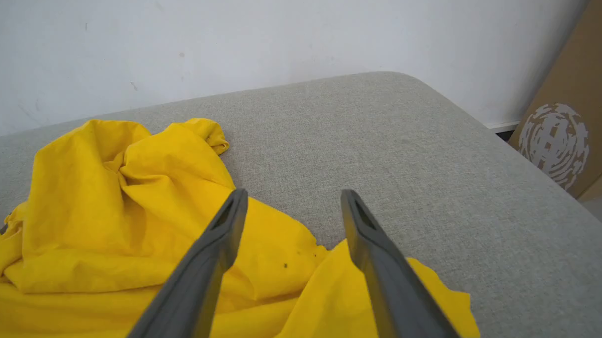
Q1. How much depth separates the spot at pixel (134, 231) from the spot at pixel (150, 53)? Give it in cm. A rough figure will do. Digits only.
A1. 28

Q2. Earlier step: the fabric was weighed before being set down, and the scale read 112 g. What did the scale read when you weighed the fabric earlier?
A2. The scale read 112 g.

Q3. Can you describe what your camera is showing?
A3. Your two dark gripper fingers are in front of a crumpled yellow cloth on a grey, rounded-corner surface, with a white wall behind and a brown panel with a round printed mark on the right.

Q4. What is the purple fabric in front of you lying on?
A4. The fabric is yellow, not purple, and it's lying on a grey surface.

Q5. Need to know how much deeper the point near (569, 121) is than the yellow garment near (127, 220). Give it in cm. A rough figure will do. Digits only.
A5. 35

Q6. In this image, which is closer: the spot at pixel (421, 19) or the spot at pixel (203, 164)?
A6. spot at pixel (203, 164)

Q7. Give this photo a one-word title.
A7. Crumpled

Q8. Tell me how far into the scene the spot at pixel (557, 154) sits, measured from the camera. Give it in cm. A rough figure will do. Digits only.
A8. 60

